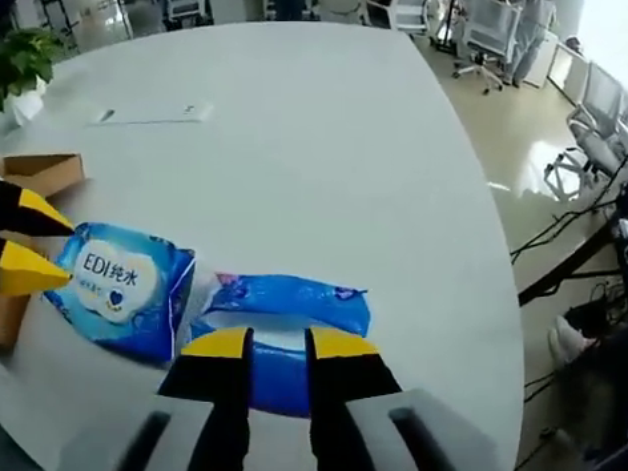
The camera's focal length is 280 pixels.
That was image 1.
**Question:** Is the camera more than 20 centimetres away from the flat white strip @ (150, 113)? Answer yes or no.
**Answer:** yes

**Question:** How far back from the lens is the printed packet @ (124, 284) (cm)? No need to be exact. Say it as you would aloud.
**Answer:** twenty-one centimetres

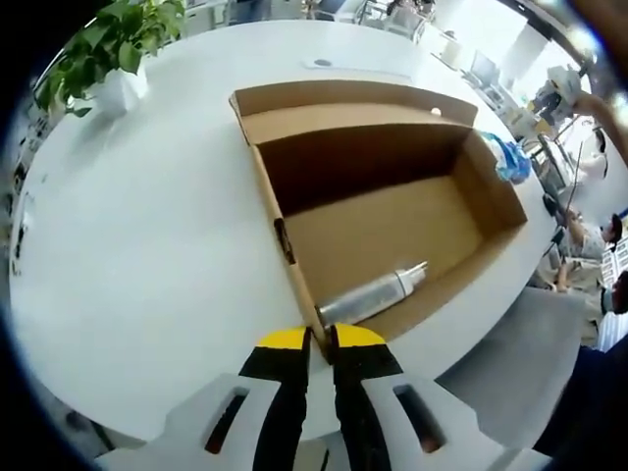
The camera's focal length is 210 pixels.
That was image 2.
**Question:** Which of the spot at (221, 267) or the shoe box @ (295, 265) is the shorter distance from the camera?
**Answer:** the shoe box @ (295, 265)

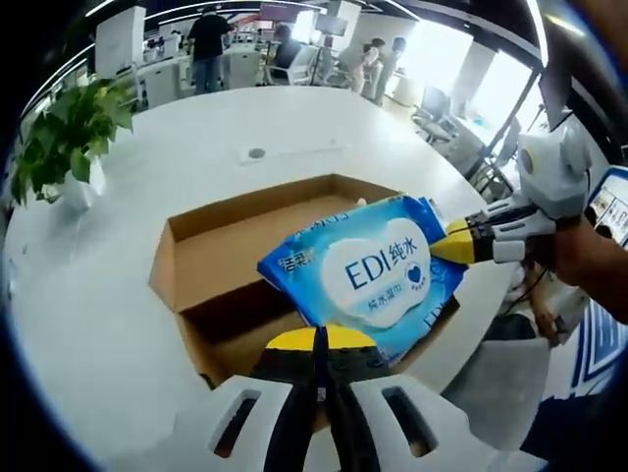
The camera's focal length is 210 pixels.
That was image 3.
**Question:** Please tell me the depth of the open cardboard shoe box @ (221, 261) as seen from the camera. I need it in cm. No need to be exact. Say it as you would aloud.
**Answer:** twenty-two centimetres

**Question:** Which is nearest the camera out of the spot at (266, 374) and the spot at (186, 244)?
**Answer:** the spot at (266, 374)

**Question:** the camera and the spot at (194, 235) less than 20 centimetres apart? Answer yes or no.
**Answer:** no

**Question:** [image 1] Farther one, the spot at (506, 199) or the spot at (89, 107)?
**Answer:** the spot at (506, 199)

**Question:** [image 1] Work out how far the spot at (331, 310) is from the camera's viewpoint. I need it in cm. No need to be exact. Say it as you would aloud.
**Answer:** twenty centimetres

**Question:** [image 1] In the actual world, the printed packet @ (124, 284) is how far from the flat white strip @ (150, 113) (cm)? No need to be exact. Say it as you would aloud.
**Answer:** thirty-seven centimetres

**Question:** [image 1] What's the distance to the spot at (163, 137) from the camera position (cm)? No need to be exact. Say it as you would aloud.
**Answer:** thirty-eight centimetres

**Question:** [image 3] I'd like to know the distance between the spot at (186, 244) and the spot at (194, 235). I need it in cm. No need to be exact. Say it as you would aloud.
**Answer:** two centimetres

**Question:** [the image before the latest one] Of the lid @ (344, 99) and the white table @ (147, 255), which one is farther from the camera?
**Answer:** the lid

